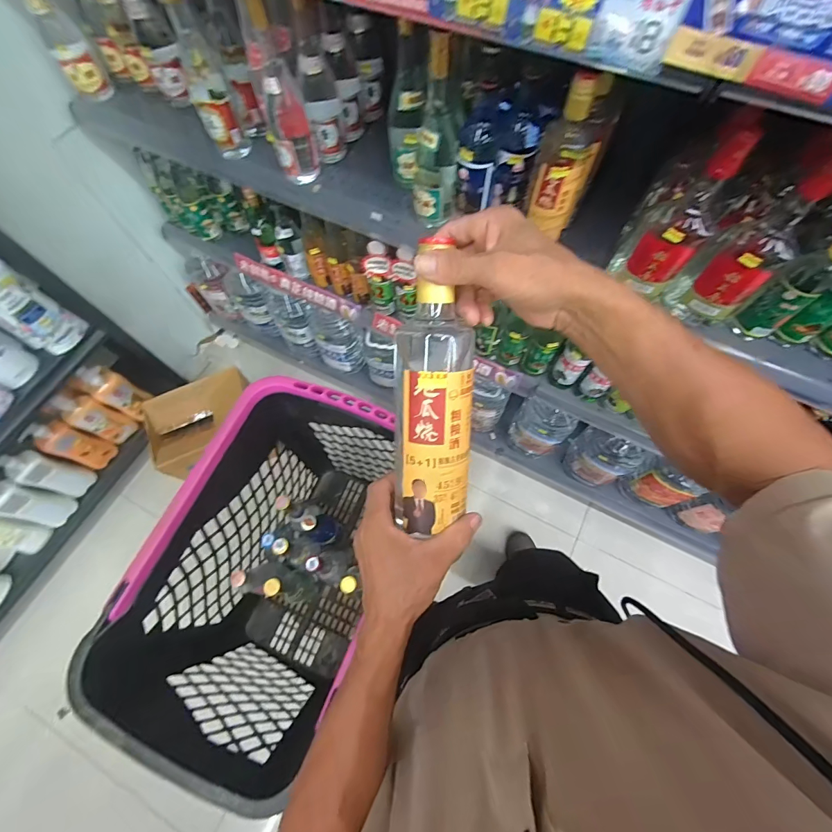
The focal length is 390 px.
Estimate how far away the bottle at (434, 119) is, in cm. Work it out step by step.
Edge pixels: (447, 33), (429, 229)
Real size ≈ 30.2 cm
Apparent size = sqrt((447 - 429)^2 + (229 - 33)^2) = 197 px
Distance from the camera = focal length * real size / apparent size = 390 * 30.2 / 197 = 59.8 cm
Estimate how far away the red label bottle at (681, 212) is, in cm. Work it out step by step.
Edge pixels: (759, 117), (615, 278)
Real size ≈ 29.7 cm
Apparent size = sqrt((759 - 615)^2 + (278 - 117)^2) = 216 px
Distance from the camera = focal length * real size / apparent size = 390 * 29.7 / 216 = 53.6 cm
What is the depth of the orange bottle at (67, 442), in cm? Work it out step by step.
Edge pixels: (30, 428), (110, 462)
Real size ≈ 26.2 cm
Apparent size = sqrt((110 - 30)^2 + (462 - 428)^2) = 87 px
Distance from the camera = focal length * real size / apparent size = 390 * 26.2 / 87 = 117.4 cm
